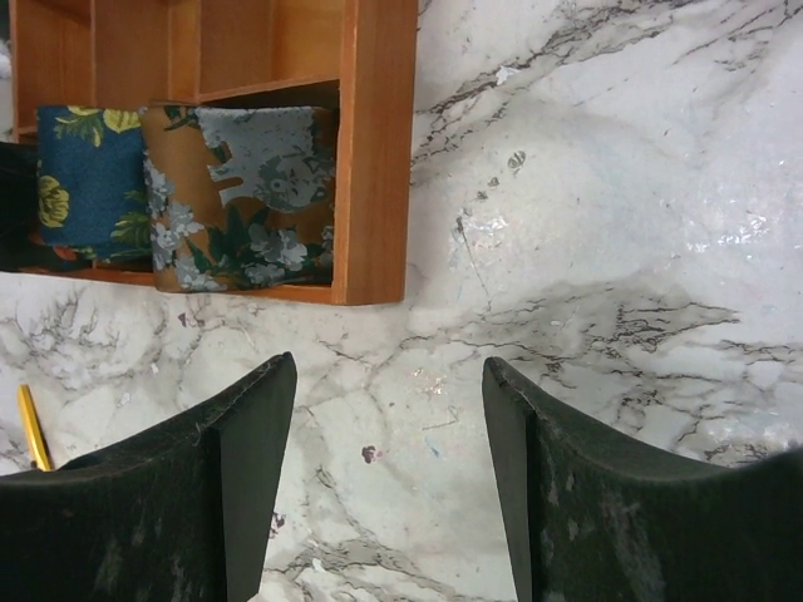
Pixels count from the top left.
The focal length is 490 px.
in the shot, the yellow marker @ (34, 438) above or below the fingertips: below
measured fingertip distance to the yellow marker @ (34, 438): 39.4 cm
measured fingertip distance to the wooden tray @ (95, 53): 25.1 cm
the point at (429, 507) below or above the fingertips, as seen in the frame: below
